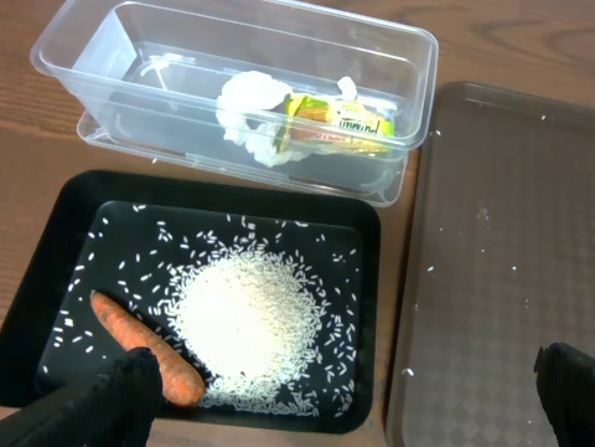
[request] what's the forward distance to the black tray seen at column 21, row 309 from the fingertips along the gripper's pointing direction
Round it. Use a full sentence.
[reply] Looking down the gripper's axis, the fingertips are behind the black tray seen at column 21, row 309 by 7 in.
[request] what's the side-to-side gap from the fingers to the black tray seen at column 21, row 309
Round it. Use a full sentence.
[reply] Relative to the jaws, the side-to-side position of the black tray seen at column 21, row 309 is 10 in to the left.
